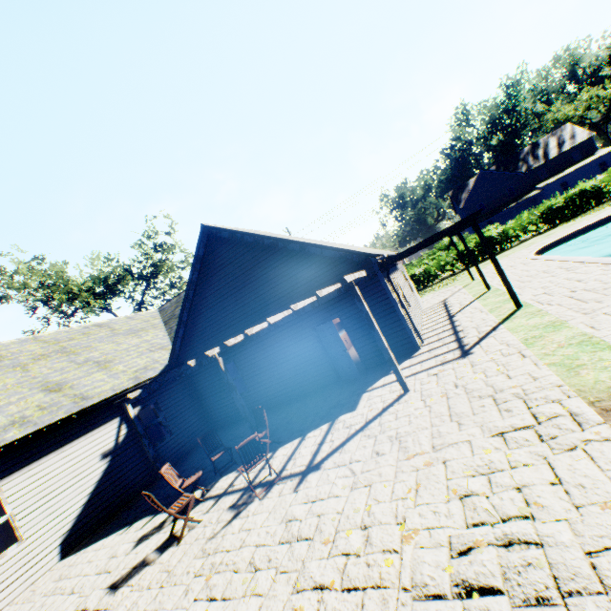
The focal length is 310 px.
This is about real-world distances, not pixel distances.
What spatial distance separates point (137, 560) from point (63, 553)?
423 centimetres

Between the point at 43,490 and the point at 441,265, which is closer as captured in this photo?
the point at 43,490

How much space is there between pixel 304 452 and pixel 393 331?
206 inches

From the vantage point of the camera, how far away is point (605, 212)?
1780 centimetres

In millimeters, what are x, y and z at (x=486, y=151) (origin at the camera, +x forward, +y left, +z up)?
(68312, -40454, 34476)

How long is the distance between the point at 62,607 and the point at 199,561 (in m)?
3.36

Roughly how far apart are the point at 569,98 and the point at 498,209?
4855 cm

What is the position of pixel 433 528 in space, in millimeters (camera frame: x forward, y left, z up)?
(3463, -1455, -2527)

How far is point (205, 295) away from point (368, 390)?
7992 mm

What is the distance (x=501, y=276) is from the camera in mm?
9289

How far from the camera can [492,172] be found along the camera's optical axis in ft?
177

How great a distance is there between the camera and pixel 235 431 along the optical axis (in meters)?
12.2

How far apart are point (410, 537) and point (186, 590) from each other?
3531 millimetres

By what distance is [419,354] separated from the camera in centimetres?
975

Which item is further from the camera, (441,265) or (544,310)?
(441,265)

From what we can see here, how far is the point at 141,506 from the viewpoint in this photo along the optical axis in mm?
9141

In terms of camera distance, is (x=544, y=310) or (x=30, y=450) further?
(x=30, y=450)

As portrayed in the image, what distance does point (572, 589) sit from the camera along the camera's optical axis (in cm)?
235

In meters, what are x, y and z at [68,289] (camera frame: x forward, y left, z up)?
(29.77, 23.11, 1.53)

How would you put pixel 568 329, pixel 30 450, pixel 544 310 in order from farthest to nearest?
1. pixel 30 450
2. pixel 544 310
3. pixel 568 329

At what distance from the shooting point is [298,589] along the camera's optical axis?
3592 mm

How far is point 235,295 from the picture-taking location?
12570mm

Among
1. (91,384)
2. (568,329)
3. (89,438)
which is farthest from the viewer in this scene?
(91,384)
